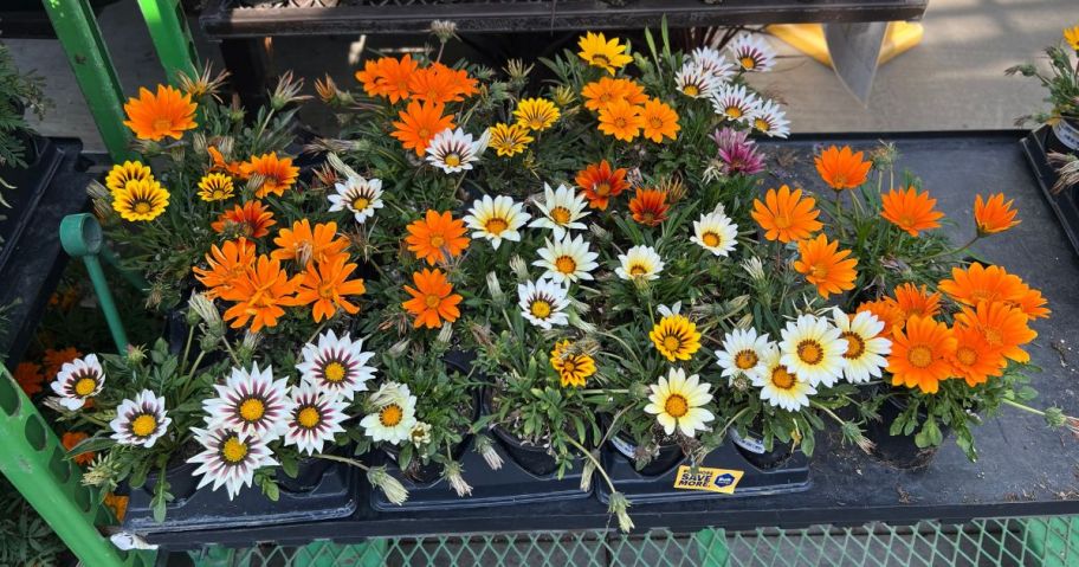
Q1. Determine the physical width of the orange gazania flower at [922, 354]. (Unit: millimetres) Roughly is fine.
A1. 68 mm

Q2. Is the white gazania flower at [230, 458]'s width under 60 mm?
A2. nope

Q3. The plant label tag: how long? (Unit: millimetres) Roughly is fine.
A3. 69 mm

